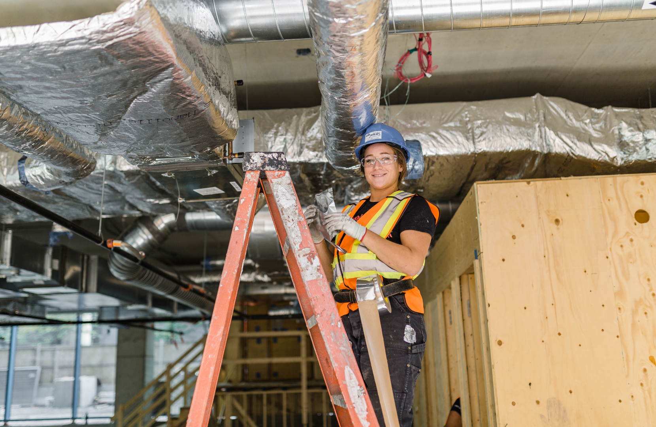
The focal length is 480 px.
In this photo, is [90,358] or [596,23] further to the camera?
[90,358]

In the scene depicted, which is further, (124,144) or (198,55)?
(124,144)

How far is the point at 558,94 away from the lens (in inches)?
156

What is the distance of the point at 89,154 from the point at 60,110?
116cm

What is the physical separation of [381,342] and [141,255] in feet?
10.4

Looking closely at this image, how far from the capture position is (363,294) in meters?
1.67

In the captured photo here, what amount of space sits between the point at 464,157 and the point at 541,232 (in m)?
0.94

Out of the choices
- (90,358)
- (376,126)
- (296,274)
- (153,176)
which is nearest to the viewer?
(296,274)

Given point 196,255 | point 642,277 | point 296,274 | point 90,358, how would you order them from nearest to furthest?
point 296,274
point 642,277
point 196,255
point 90,358

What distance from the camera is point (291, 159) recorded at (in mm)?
3422

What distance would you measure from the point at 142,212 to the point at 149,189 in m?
0.63

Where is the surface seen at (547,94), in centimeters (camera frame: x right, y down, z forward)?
(183, -99, 400)

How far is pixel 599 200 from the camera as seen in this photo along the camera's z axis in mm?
2652

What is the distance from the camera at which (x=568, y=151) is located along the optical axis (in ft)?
10.8

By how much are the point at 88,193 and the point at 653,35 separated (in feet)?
13.5

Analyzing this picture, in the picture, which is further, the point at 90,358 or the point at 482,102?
the point at 90,358

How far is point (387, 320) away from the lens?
5.57 feet

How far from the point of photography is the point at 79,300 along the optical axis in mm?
7359

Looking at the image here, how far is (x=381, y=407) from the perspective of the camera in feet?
4.92

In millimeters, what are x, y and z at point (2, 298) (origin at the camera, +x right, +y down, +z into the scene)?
(-4753, 1236, 6977)

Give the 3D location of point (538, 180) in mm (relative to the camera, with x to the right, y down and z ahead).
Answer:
(1182, -188, 2691)

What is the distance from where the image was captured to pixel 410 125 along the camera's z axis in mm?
3373

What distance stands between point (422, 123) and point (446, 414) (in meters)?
2.39
